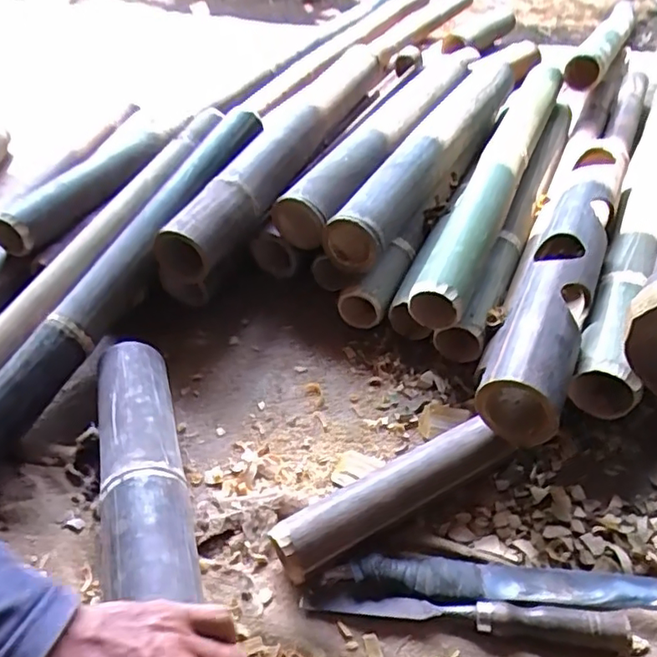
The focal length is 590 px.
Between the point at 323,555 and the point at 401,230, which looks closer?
the point at 323,555

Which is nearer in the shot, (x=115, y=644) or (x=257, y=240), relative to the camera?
(x=115, y=644)

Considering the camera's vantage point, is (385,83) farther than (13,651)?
Yes

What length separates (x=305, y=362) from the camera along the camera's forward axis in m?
0.689

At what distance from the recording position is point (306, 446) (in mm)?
602

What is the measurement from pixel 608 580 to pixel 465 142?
0.605m

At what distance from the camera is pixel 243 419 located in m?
0.633

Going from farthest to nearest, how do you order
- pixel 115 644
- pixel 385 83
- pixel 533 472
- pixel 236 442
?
pixel 385 83 → pixel 236 442 → pixel 533 472 → pixel 115 644

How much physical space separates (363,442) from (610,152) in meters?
0.502

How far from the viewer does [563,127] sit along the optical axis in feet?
3.120

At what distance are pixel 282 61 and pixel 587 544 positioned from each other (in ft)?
3.271

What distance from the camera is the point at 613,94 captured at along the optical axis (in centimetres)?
104.5

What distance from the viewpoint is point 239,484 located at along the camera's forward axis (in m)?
0.567

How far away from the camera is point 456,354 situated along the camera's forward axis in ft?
2.167

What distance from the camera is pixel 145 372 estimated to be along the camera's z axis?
2.011 feet

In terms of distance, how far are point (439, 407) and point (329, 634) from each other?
0.837 ft

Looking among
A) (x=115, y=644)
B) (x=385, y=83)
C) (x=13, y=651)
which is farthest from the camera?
(x=385, y=83)

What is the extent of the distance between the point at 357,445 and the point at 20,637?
35.5 centimetres

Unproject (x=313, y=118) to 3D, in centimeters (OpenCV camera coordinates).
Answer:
(-2.2, -29.5, 82.3)

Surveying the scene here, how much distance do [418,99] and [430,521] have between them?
2.197 feet

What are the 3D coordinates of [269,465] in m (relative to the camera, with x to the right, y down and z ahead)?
(-0.059, 0.137, 0.587)

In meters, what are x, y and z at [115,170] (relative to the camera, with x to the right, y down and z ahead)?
(-0.302, -0.224, 0.832)

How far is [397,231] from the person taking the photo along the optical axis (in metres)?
0.727
